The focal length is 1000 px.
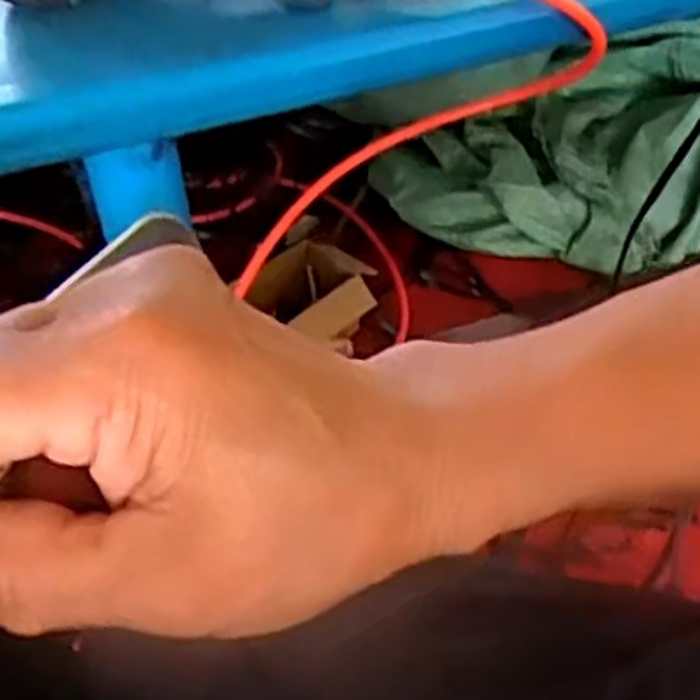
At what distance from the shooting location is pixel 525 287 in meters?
1.193

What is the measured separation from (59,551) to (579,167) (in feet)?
3.291

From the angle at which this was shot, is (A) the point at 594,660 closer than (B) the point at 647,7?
Yes

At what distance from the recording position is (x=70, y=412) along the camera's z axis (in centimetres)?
17.5

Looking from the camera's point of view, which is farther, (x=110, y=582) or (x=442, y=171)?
(x=442, y=171)

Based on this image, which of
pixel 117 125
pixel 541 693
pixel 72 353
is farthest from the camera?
pixel 117 125

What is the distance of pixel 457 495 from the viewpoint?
8.19 inches

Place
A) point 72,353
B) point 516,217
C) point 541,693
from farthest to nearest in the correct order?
point 516,217 > point 541,693 > point 72,353

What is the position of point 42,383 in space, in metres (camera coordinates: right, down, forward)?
(-0.051, 0.005, 0.174)

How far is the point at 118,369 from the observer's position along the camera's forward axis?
0.173 metres

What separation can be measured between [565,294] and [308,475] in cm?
105.5

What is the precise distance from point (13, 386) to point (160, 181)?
0.494 m

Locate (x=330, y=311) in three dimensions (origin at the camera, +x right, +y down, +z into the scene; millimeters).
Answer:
(-19, -40, 1043)

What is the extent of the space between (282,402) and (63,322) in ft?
0.135

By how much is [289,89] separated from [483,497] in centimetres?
41.1

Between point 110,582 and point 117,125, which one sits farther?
point 117,125

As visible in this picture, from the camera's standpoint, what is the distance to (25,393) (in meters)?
0.174

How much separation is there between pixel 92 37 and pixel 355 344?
0.548 metres

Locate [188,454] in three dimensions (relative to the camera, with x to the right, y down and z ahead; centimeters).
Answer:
(-2.8, 1.8, 17.8)

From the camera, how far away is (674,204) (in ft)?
3.684

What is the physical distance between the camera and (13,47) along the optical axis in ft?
1.837

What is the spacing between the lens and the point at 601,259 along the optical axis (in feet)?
3.724

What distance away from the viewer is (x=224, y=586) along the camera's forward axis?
18.4cm
